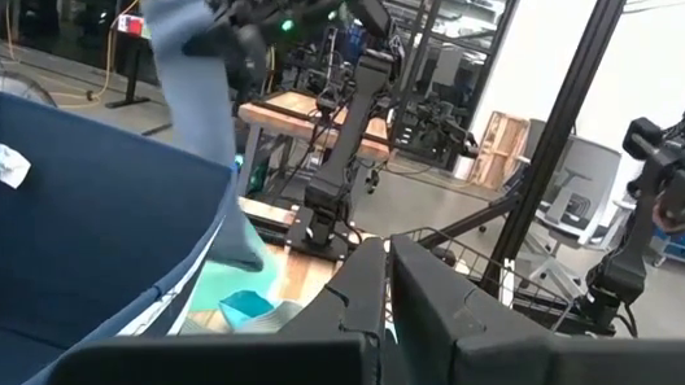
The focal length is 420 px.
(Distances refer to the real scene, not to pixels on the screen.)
The vector from point (232,302) to point (374,323) has a length of 55.5 centimeters.
The depth of point (518,326) is 6.1 centimeters.
Seen from the camera, point (12,342) lies at a depth of 45.8 centimeters.
The range from the camera to point (29,226) is 44.0 centimeters.
